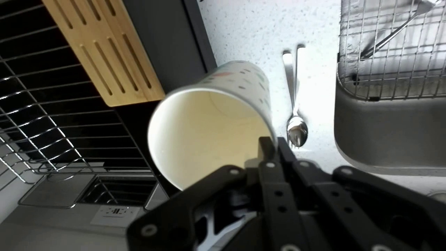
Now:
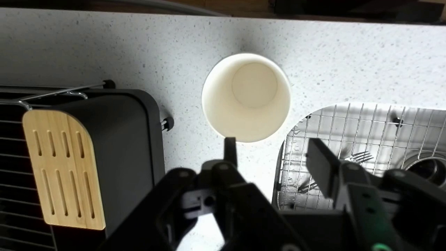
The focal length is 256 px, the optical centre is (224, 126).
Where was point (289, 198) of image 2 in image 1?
[350, 68]
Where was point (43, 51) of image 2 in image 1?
out of view
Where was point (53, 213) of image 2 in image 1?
[110, 93]
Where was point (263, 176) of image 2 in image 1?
[324, 31]
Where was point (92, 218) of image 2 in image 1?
[150, 88]
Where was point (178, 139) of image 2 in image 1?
[216, 12]
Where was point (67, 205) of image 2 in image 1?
[120, 81]
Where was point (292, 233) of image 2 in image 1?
on the gripper
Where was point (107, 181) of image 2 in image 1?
[150, 44]
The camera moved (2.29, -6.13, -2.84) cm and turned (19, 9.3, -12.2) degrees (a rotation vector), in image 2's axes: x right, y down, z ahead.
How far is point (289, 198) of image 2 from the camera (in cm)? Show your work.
Match in image 1: (350, 68)
Lens distortion: small
Without the rotation = (350, 68) rotated by (-19, -9.3, 12.2) degrees = (301, 176)
Disparity in y = 176 - 198 = -22 px
Pixels from centre = 176 - 126 = 50 px
Depth = (focal length * move down - pixels from centre * move ahead) / disparity = (256 * (-6.13) - 50 * (-2.84)) / (-22) = (-1569.28 - (-142)) / (-22) = -1427.28 / (-22) = 64.9 cm
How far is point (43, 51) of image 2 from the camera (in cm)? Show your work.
Match in image 1: out of view, so can't triangulate
Estimated depth ≈ 40.3 cm
